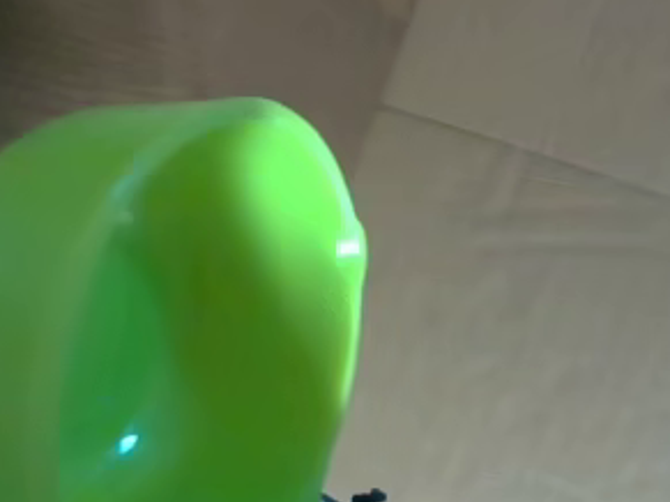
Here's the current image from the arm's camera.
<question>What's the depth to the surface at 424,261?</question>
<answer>75.6 cm</answer>
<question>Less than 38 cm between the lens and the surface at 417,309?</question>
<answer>Nope</answer>
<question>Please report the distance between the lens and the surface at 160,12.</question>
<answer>40.9 cm</answer>
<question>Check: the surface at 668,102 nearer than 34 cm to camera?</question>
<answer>Nope</answer>
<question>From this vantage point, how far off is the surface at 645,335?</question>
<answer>68.3 cm</answer>
